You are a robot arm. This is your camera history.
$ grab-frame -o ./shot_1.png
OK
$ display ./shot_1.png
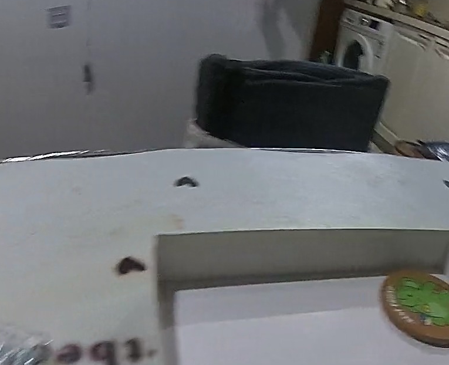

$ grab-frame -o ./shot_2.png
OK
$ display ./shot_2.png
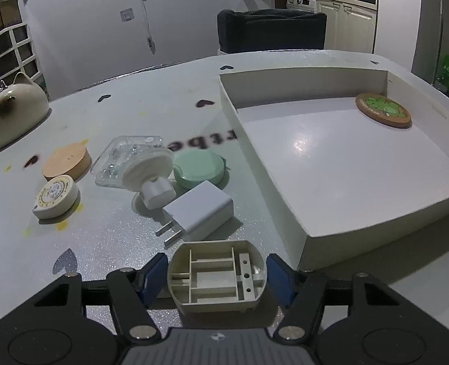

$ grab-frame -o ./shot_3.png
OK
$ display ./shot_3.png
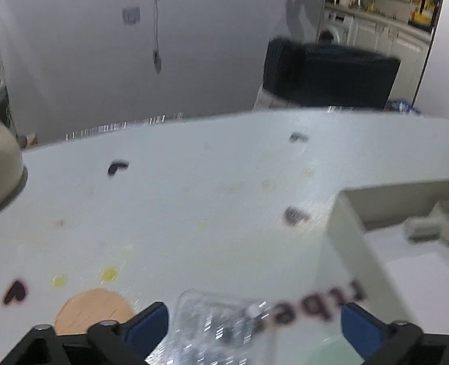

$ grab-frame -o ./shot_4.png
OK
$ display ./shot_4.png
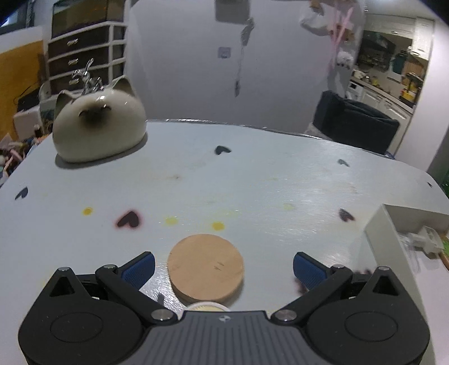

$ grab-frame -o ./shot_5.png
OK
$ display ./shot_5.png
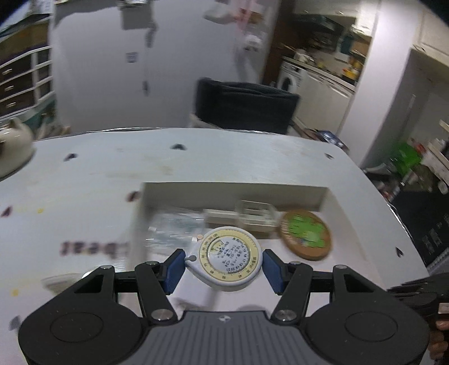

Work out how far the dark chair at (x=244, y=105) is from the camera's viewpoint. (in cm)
~63.4 cm
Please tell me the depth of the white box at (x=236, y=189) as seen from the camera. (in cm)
~31.3 cm
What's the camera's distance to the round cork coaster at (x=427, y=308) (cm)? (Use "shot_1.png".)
~36.4 cm
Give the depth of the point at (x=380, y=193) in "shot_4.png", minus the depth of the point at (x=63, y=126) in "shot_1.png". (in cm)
-83.4 cm
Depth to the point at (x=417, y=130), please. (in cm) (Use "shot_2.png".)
~29.6 cm
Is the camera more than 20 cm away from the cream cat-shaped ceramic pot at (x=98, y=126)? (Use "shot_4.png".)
yes
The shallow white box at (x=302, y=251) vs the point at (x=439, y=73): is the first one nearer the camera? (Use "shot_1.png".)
yes
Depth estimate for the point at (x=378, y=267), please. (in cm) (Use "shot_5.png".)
~29.2 cm
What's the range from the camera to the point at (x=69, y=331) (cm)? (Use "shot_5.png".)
~4.2 cm
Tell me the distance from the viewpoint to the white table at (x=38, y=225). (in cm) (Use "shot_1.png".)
~44.5 cm
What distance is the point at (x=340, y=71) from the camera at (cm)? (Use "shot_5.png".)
~194.7 cm
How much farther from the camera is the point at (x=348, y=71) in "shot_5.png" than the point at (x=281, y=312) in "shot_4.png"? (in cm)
134.9 cm
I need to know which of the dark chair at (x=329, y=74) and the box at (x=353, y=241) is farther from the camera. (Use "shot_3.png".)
the dark chair
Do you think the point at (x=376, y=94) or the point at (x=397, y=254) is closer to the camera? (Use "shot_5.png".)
the point at (x=397, y=254)
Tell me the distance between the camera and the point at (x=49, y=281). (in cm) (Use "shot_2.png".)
~16.9 cm
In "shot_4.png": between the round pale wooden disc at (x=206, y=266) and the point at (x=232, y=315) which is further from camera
the round pale wooden disc at (x=206, y=266)
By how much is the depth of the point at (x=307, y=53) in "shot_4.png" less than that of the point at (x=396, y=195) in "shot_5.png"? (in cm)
47.6 cm
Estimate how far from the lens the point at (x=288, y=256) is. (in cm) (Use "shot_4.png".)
~21.1 cm
